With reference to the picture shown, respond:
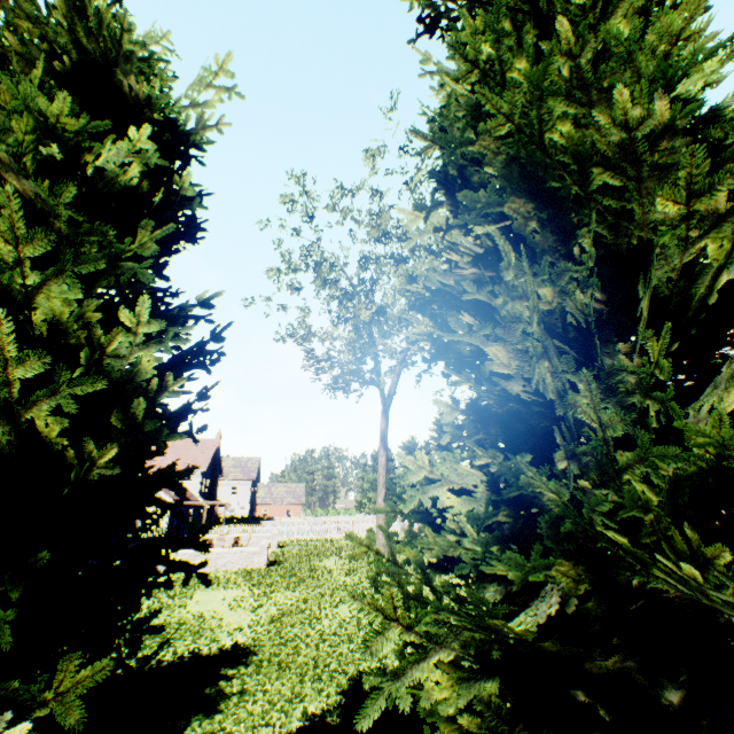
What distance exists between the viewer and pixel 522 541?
118 inches

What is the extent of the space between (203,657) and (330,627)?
10.1 ft

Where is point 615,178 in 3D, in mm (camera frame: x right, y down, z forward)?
(1824, -1386, 2695)

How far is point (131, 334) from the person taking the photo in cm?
234

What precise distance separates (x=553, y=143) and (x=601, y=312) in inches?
63.5

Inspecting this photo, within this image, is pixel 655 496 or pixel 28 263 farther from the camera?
pixel 655 496

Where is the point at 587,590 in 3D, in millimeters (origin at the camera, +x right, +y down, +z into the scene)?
(1632, 1649, 2713)

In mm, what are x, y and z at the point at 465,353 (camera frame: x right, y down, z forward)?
(1061, -143, 3971)

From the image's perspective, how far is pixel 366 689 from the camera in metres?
7.17

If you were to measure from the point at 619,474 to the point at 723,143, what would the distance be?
131 inches

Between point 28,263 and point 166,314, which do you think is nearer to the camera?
point 28,263

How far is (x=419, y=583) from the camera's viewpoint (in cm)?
319

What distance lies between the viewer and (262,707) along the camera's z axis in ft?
22.2

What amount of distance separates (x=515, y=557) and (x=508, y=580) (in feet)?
3.50

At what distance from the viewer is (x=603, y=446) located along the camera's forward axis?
236 centimetres

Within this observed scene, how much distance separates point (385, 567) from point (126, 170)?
4.07 m

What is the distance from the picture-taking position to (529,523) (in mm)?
2918

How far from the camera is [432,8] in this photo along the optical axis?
5.62 m

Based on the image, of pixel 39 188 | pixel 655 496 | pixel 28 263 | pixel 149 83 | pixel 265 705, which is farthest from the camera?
pixel 265 705

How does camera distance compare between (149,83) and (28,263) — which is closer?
(28,263)

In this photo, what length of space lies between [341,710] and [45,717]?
20.9ft

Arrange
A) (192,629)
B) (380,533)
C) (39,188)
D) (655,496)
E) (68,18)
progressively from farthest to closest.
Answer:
(380,533) → (192,629) → (68,18) → (39,188) → (655,496)

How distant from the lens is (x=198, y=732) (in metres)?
6.15
